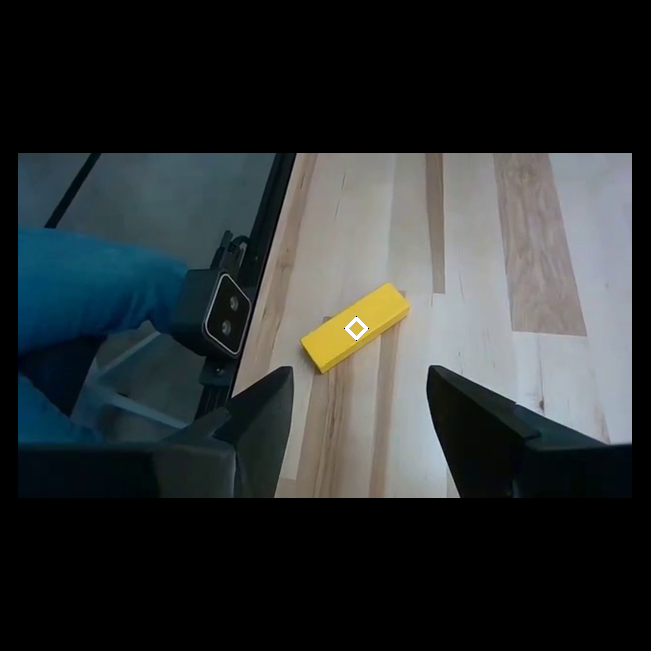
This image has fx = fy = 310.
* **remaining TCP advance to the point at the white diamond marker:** 9.9 centimetres
